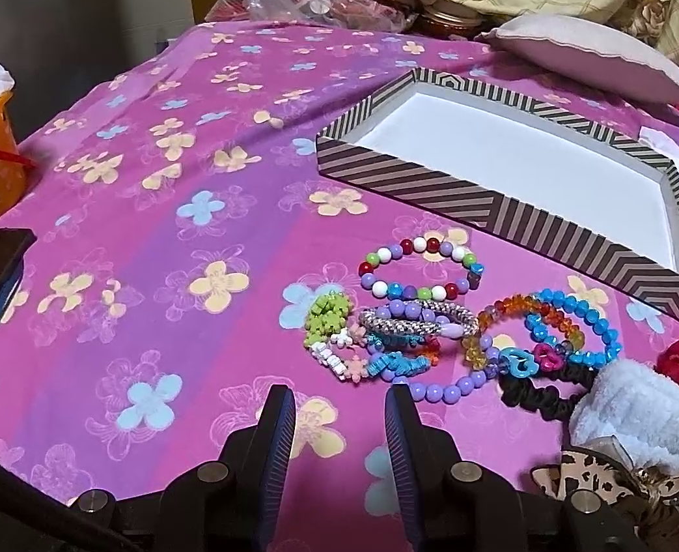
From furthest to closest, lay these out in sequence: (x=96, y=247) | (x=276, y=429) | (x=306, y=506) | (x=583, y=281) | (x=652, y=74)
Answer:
(x=652, y=74) > (x=96, y=247) > (x=583, y=281) > (x=306, y=506) > (x=276, y=429)

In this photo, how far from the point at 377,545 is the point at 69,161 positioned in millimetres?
492

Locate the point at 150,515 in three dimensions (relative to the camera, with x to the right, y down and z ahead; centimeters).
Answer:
(-3.9, 4.8, 6.4)

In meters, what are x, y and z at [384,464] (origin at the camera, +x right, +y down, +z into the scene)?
(0.021, 0.089, 0.175)

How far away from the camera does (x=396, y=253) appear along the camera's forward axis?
264 millimetres

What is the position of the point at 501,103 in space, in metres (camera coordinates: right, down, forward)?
(0.188, -0.202, 0.409)

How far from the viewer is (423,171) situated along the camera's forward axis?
0.277 metres

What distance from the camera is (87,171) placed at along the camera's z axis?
345 mm

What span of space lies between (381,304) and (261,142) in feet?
0.726

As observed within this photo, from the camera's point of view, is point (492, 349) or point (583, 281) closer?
point (492, 349)

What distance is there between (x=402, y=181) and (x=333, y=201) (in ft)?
0.184

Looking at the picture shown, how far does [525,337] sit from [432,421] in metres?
0.081

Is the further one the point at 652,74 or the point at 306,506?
the point at 652,74

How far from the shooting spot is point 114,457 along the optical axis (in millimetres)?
172

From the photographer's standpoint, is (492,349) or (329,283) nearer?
(492,349)

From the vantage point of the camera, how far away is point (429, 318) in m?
0.221

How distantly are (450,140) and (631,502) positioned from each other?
1.145 ft

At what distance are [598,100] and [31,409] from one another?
802 mm

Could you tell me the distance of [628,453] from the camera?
0.139 m

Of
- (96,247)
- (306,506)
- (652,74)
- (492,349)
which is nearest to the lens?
(306,506)

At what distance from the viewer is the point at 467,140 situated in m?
0.378

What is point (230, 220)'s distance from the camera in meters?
0.297

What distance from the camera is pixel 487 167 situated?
0.345 m
